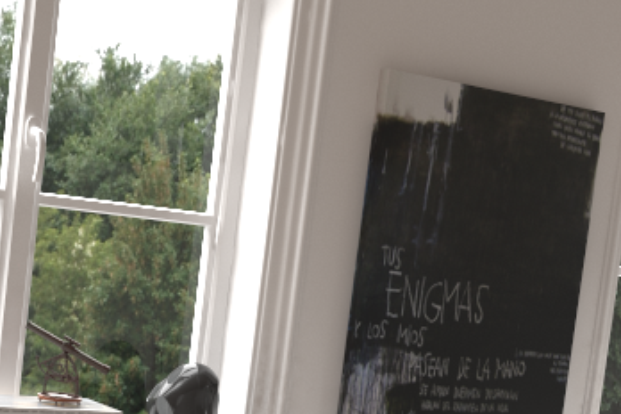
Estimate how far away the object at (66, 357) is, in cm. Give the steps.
Edge pixels: (27, 322), (110, 372)
Actual span: about 20.7 cm
Span in the image = sqrt((110 - 27)^2 + (372 - 322)^2) = 97 px
Focal length: about 1580 px
Distance from the camera = focal length * actual span / span in the image = 1580 * 20.7 / 97 = 337.2 cm
